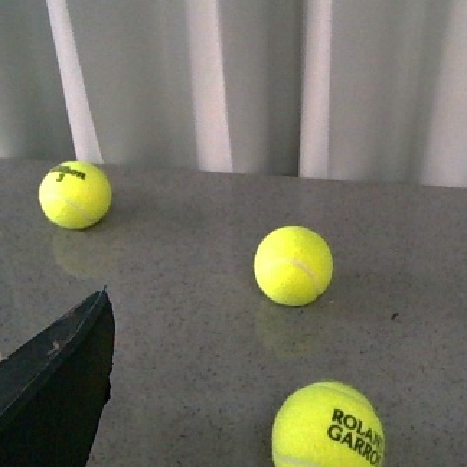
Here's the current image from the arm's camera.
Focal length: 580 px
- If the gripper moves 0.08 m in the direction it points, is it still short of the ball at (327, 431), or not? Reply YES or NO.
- YES.
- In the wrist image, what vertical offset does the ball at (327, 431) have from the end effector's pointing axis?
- 0.211 m down.
